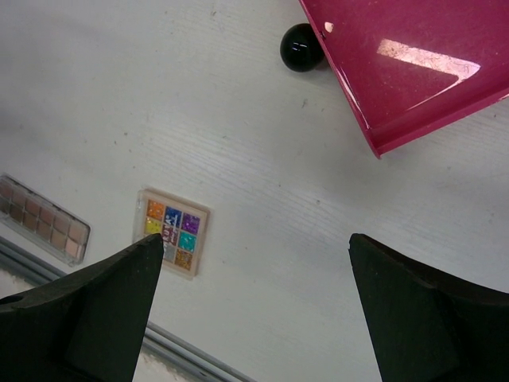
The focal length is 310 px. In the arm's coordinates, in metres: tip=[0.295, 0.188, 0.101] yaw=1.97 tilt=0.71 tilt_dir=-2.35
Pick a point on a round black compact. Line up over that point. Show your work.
Round black compact: pixel (301, 46)
Where the gripper would land: (299, 195)
Offset right in the picture ≈ 0.008 m
Offset up in the picture ≈ 0.105 m
Picture right, in the arm's axes = (cos(yaw), sin(yaw)) = (cos(1.97), sin(1.97)) = (-0.389, 0.921)
Picture up, in the arm's axes = (-sin(yaw), cos(yaw)) = (-0.921, -0.389)
Move = offset right × picture right + offset up × picture up = 0.008 × (-0.389, 0.921) + 0.105 × (-0.921, -0.389) = (-0.100, -0.033) m
New position = tip + move = (0.295, 0.188) + (-0.100, -0.033) = (0.195, 0.155) m
Distance to move = √((-0.100)² + (-0.033)²) = 0.105 m
Already lined up (within 0.02 m)? 0.105 ≥ 0.02, so no
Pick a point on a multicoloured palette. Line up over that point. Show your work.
Multicoloured palette: pixel (172, 236)
Where the gripper would land: (299, 195)
Offset right in the picture ≈ -0.119 m
Offset up in the picture ≈ -0.045 m
Picture right, in the arm's axes = (cos(yaw), sin(yaw)) = (cos(1.97), sin(1.97)) = (-0.389, 0.921)
Picture up, in the arm's axes = (-sin(yaw), cos(yaw)) = (-0.921, -0.389)
Move = offset right × picture right + offset up × picture up = -0.119 × (-0.389, 0.921) + (-0.045) × (-0.921, -0.389) = (0.088, -0.092) m
New position = tip + move = (0.295, 0.188) + (0.088, -0.092) = (0.383, 0.096) m
Distance to move = √(0.088² + (-0.092)²) = 0.127 m
Already lined up (within 0.02 m)? 0.127 ≥ 0.02, so no
